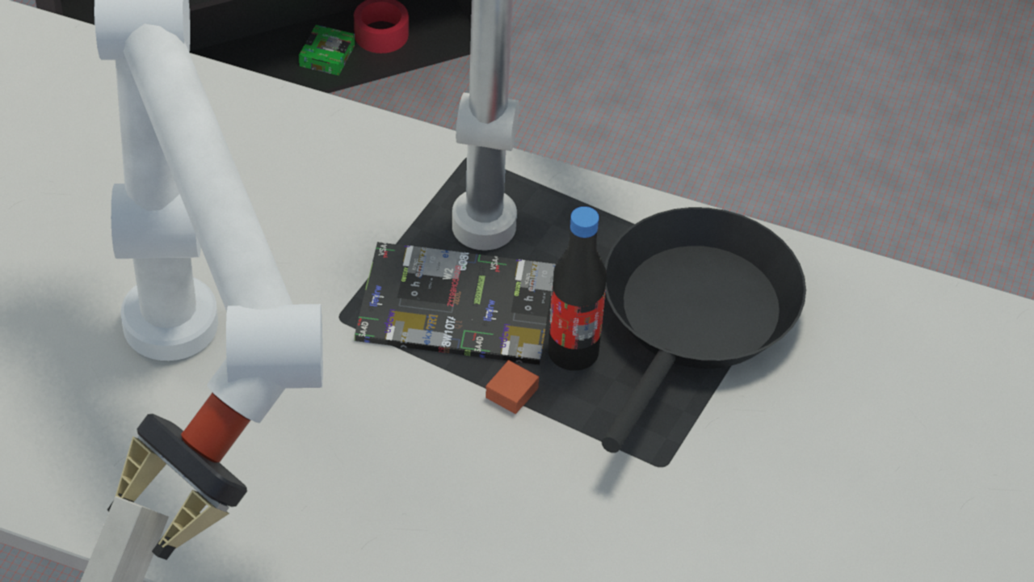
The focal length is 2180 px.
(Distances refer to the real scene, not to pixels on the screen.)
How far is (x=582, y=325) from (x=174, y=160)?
0.52 m

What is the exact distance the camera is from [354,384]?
2512mm

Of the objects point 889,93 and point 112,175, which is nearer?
point 112,175

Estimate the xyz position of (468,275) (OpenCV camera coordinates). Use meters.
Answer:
(-0.059, -0.019, 2.614)

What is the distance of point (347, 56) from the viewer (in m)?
4.06

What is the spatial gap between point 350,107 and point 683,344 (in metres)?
0.56

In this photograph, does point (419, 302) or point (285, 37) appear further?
point (285, 37)

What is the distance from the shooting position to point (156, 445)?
84.60 inches

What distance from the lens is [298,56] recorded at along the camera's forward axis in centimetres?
406.0

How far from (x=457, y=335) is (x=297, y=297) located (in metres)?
0.20

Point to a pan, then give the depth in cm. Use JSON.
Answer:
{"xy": [699, 295], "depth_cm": 261.3}

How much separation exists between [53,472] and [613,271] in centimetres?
69.1

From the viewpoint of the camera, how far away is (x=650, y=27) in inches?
163.91

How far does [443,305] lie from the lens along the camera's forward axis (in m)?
2.58

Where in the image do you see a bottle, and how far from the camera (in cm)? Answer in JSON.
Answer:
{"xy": [577, 297], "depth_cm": 243.7}

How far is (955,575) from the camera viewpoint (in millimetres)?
2368

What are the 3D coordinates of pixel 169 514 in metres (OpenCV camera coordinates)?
(-0.380, 0.244, 2.386)

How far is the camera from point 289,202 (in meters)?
2.69

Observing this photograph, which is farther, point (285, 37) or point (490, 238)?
point (285, 37)
